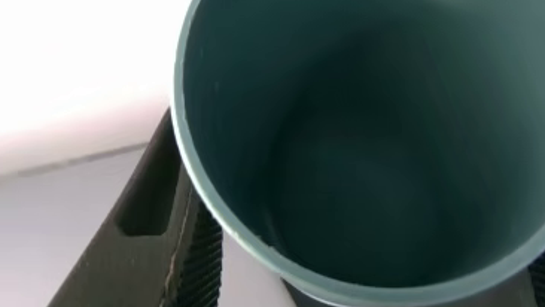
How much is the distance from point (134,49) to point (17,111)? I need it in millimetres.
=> 88 millimetres
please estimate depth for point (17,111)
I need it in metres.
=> 0.342 metres
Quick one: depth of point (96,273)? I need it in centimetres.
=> 8.1 centimetres
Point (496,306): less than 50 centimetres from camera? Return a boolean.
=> true
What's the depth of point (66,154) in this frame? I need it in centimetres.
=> 41.1 centimetres
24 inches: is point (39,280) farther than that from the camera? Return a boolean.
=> false
